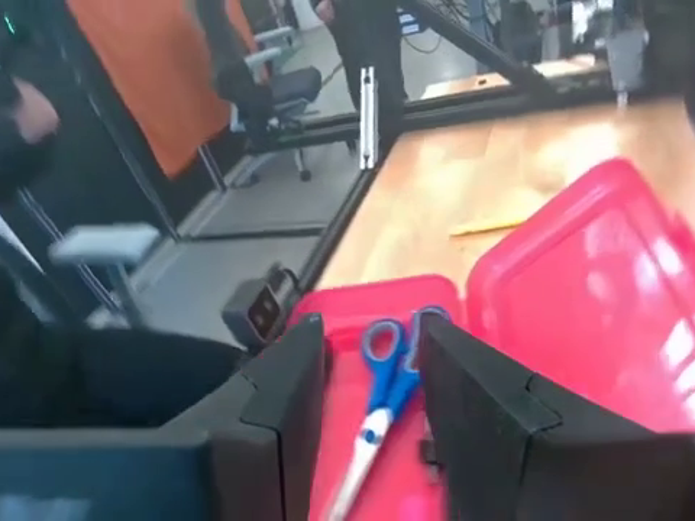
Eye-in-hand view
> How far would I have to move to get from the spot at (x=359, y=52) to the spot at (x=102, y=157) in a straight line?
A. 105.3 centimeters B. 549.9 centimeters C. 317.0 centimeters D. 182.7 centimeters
D
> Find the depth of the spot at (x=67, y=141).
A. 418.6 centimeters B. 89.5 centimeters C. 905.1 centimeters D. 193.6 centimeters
D
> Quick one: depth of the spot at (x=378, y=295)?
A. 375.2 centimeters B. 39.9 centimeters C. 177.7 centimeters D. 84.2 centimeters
B
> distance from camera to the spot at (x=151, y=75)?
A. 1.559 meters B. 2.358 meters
B
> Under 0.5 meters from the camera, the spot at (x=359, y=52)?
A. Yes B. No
B
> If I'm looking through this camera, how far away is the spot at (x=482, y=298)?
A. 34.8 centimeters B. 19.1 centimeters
A
